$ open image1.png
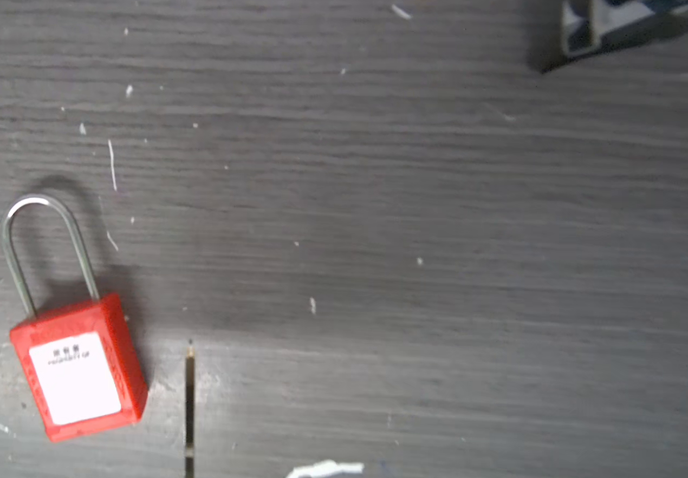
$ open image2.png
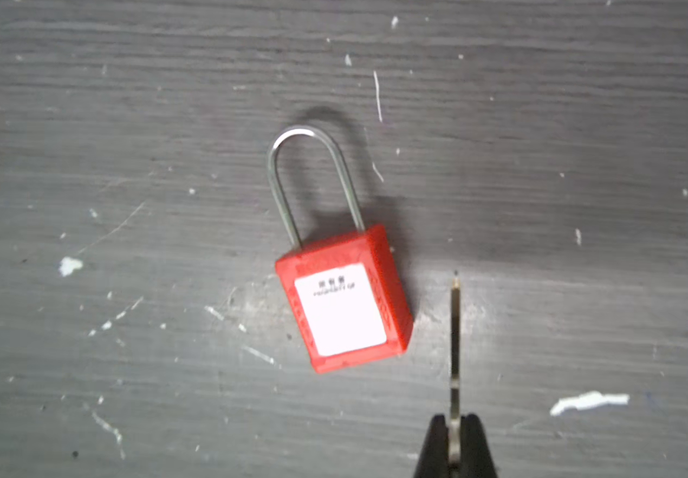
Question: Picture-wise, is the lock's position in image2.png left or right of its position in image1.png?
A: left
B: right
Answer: B

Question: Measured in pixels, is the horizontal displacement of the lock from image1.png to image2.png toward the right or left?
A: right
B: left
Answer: A

